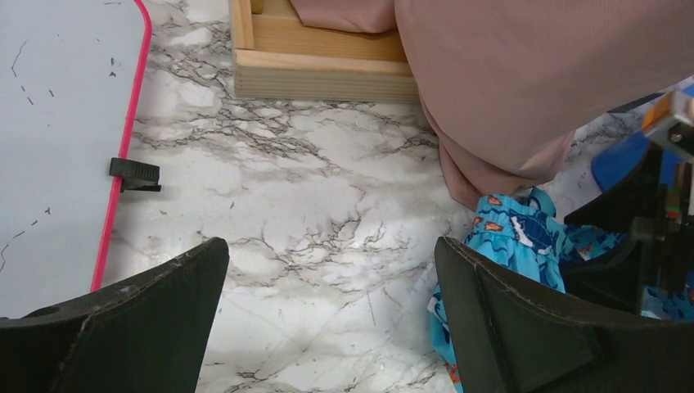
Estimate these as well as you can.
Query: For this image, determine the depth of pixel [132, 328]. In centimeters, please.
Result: 8.2 centimeters
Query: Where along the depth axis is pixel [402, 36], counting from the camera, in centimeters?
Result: 30.2 centimeters
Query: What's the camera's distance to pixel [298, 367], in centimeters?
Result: 29.7 centimeters
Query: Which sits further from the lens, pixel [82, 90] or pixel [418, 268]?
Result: pixel [418, 268]
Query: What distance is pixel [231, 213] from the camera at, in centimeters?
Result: 31.3 centimeters
